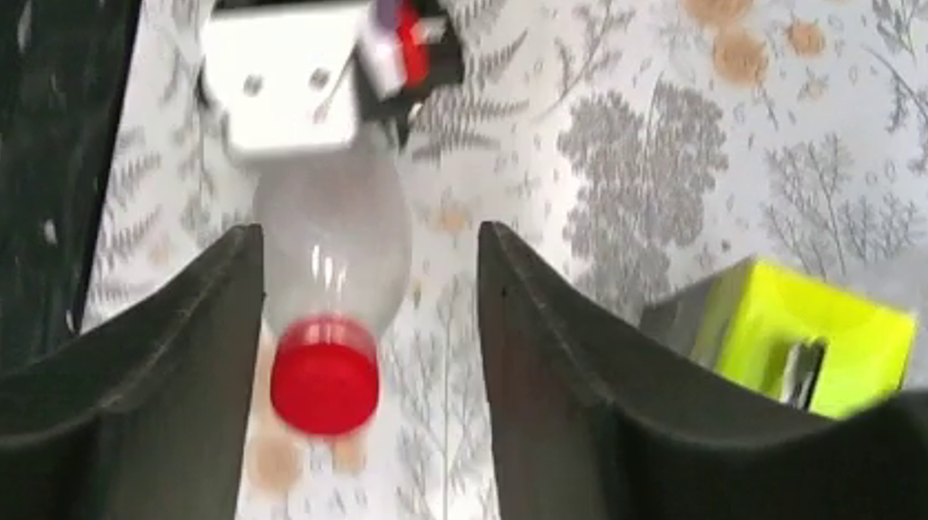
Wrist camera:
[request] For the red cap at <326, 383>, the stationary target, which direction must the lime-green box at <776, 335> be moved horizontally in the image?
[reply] left
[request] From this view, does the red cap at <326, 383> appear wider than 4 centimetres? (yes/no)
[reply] no
